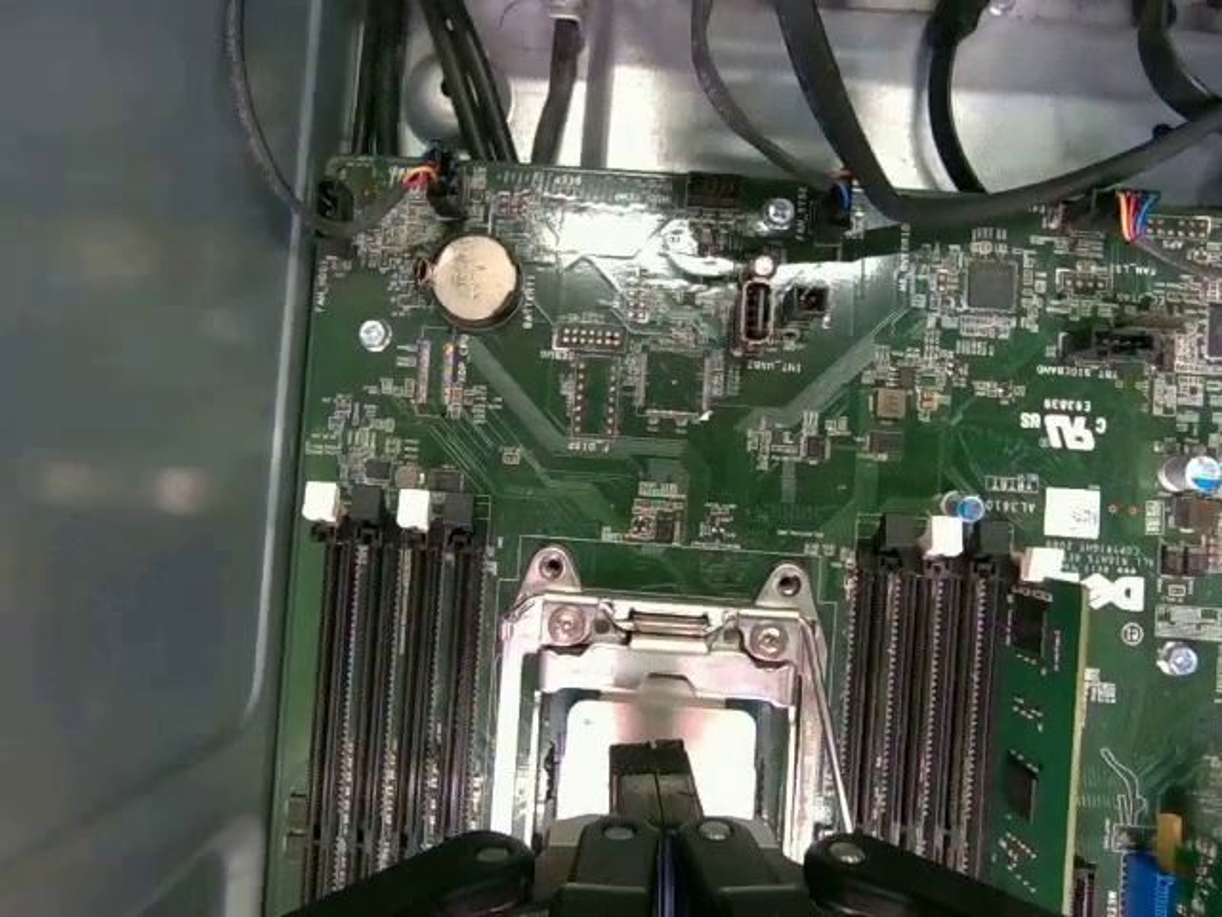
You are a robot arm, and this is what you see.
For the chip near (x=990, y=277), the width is 12 millimeters.
